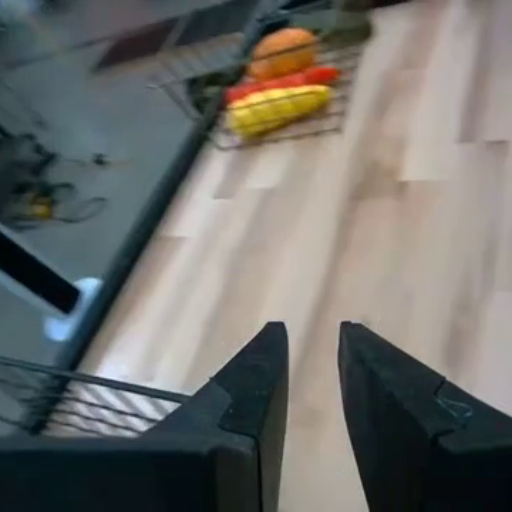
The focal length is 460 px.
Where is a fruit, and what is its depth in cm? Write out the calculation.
Location: (285, 51)
Opposite edges: (252, 61), (316, 42)
Apparent size = √((316 - 252)² + (61 - 42)²) = 67 px
True size ≈ 8.3 cm
Depth = focal length · true size / apparent size = 460 · 8.3 / 67 = 57.0 cm
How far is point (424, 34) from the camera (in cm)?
54.5
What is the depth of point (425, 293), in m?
0.35
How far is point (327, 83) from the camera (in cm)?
56.0
